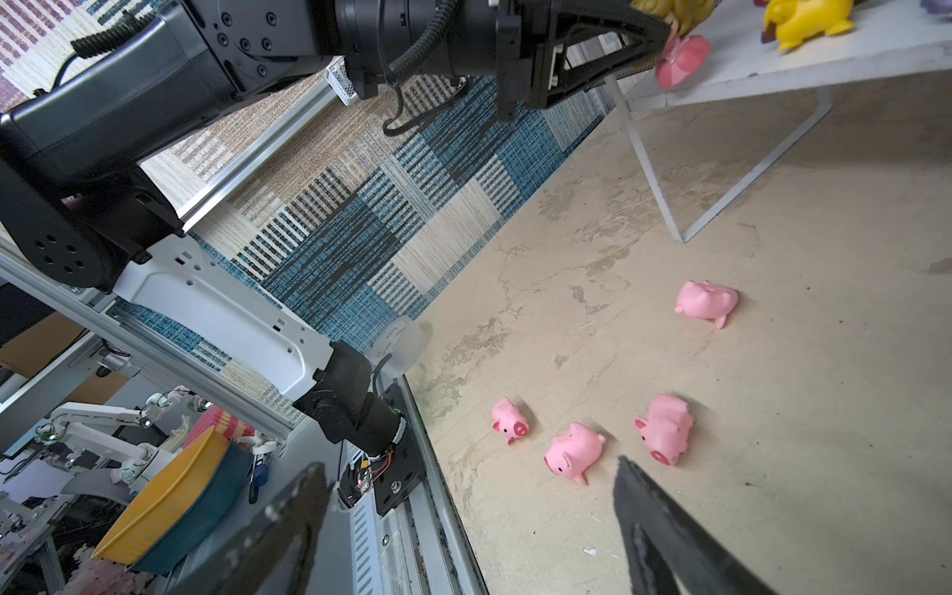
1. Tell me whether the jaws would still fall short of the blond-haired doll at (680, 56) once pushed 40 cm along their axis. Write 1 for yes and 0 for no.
0
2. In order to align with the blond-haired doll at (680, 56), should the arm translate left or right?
I'd say right.
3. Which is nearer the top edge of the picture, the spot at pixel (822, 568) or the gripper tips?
The gripper tips are closer to the top edge than the spot at pixel (822, 568).
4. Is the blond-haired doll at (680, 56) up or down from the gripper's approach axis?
Go up.
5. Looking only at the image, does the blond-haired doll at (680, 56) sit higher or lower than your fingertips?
The blond-haired doll at (680, 56) is higher in the image.
